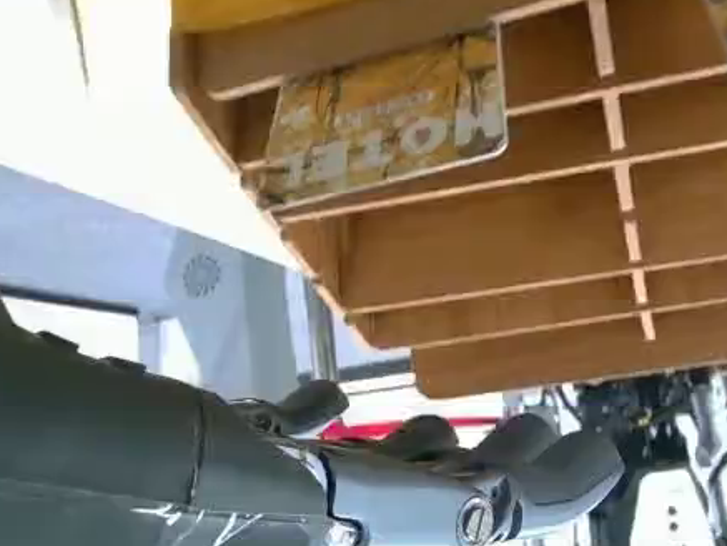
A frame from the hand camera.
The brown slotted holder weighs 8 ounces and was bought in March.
Give me the range from the camera to the spot at (524, 120).
=> 20 centimeters.
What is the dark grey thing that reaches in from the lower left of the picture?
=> It is a robotic hand with jointed fingers.
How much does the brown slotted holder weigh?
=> 8 ounces
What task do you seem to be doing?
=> Handling cards in a slotted holder
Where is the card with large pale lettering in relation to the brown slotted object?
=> Resting in its slots
